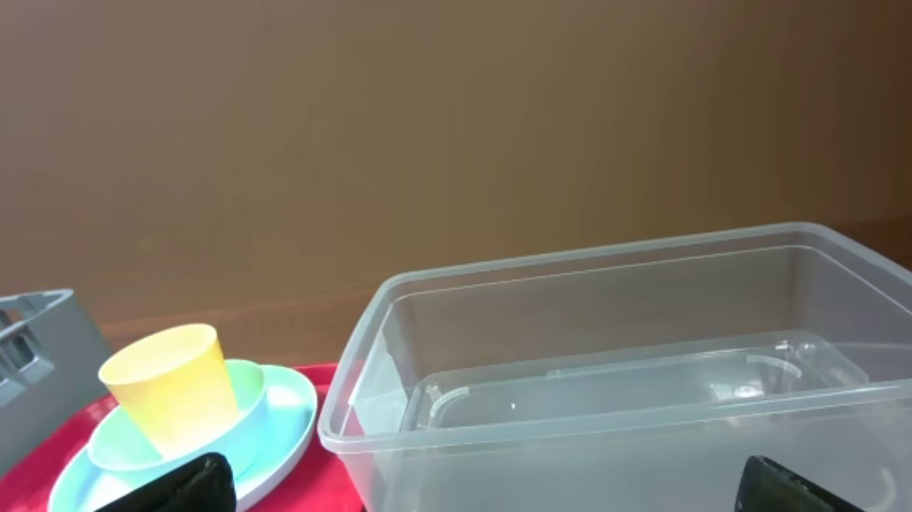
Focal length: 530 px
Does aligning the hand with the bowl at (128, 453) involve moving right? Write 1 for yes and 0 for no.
0
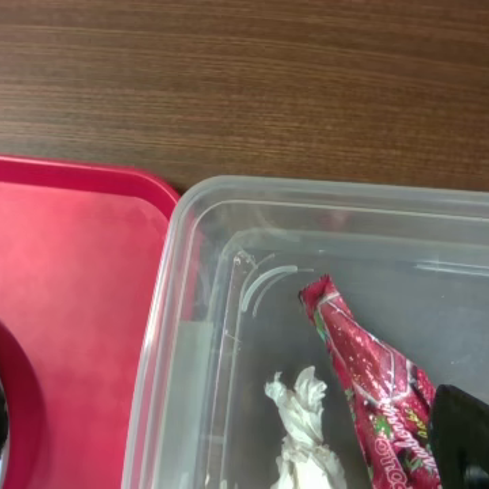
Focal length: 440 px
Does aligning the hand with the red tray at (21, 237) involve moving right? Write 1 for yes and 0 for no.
0
